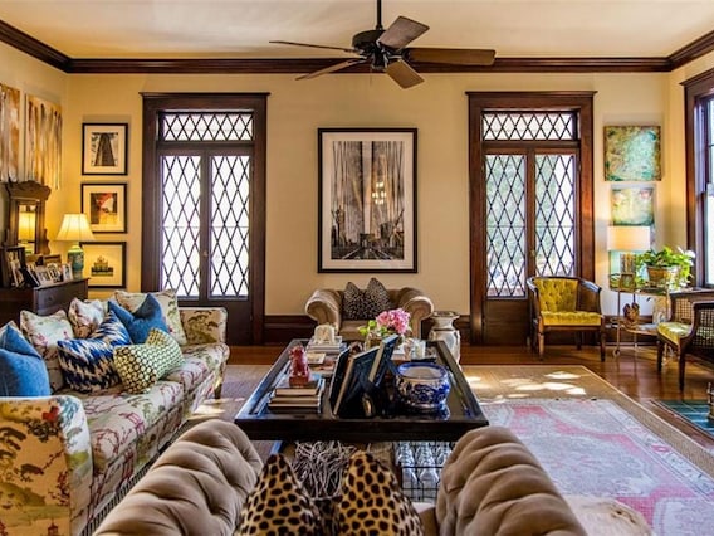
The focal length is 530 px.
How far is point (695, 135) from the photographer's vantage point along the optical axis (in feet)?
18.7

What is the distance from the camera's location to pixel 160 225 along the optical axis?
614 centimetres

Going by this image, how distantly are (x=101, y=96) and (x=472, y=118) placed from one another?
425cm

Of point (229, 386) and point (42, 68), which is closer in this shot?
point (229, 386)

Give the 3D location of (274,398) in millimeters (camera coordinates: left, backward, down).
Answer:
(371, -2390, 587)

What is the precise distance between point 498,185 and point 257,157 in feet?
9.15

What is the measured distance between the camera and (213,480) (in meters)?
1.16

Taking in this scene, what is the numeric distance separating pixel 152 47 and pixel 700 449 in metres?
5.98

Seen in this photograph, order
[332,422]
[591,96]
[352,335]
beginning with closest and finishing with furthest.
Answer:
1. [332,422]
2. [352,335]
3. [591,96]

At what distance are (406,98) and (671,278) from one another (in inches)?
132

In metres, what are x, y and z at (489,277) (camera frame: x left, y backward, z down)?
(-1.54, -6.12, 0.11)

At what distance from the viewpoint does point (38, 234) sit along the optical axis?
5.52 metres

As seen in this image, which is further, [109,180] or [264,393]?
[109,180]

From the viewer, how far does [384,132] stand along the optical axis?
5987 mm

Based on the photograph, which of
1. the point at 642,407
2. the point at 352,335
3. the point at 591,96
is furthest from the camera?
the point at 591,96

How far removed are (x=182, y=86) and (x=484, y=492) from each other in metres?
6.00

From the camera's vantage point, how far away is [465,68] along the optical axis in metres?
5.94

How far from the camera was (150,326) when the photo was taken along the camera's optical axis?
3.50 metres

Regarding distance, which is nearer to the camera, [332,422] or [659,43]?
[332,422]

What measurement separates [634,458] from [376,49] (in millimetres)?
2989

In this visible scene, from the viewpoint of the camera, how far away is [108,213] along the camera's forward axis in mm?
6092

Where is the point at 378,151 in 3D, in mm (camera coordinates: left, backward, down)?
(-250, -6003, -1318)

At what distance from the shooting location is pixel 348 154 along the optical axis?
6.01 meters
